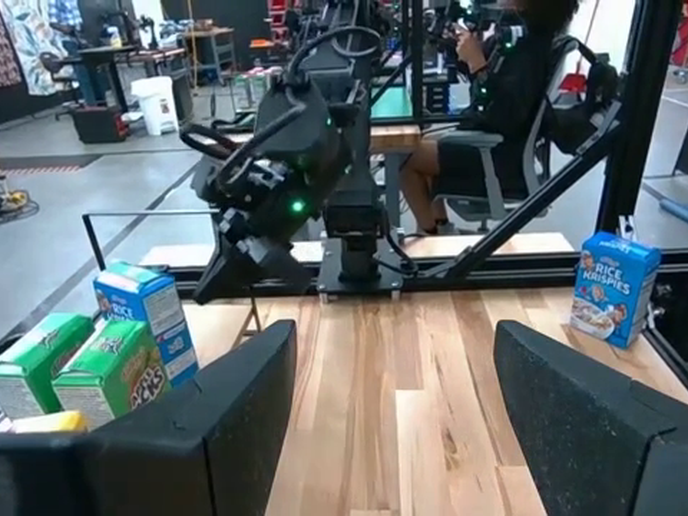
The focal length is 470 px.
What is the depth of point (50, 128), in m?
5.447
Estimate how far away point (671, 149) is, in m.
3.666
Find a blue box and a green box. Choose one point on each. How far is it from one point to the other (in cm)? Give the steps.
Blue box: pixel (135, 291), depth ~ 40.9 cm
Green box: pixel (113, 379), depth ~ 33.7 cm
Gap across the image ~ 6.2 cm
Depth gap = 40.9 - 33.7 = 7.2 cm
Distance = sqrt(gap across the image**2 + depth gap**2) = sqrt(6.2**2 + 7.2**2) = 9.5 cm
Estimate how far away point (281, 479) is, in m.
0.437
